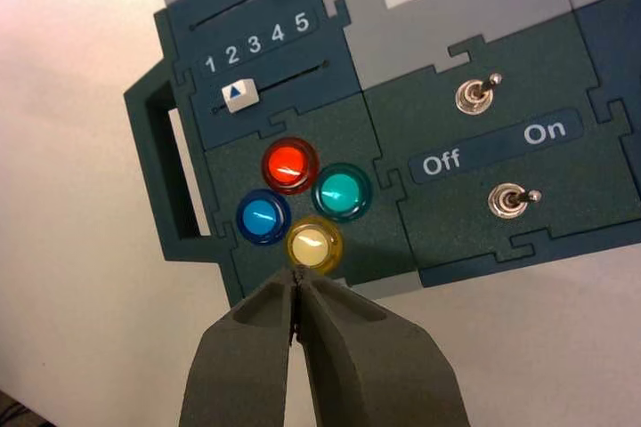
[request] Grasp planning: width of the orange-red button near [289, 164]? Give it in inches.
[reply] 1.3 inches.
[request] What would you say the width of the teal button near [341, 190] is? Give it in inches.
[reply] 1.2 inches.
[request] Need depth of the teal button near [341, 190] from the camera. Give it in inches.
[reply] 7.8 inches.
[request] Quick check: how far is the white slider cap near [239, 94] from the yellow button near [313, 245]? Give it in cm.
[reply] 9.2 centimeters.
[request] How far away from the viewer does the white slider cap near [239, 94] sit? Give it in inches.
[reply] 8.2 inches.
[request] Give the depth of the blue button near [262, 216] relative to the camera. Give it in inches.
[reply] 8.4 inches.
